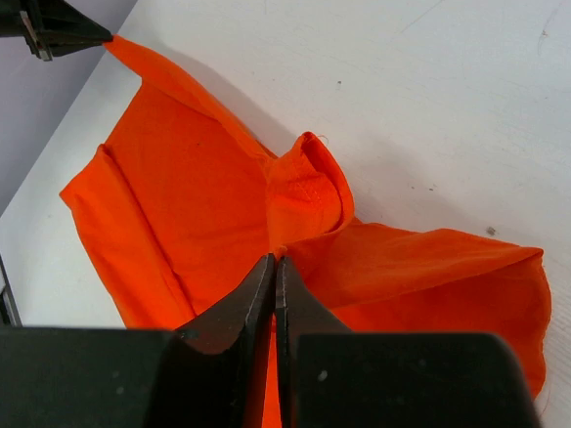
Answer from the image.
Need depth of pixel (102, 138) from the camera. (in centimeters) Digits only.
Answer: 61.7
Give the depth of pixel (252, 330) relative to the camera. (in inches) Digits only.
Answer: 3.2
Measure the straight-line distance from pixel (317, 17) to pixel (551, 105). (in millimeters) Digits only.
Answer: 266
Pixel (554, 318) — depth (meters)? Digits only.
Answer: 0.236
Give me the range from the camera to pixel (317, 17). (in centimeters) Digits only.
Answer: 43.3
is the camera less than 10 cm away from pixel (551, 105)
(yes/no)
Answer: no
